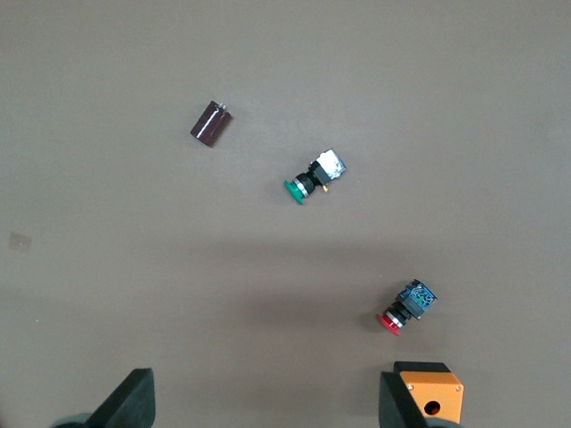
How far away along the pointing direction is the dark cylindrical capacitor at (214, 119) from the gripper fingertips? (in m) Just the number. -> 0.349
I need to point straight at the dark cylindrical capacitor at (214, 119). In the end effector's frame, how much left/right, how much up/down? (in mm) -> 89 left, then 174 up
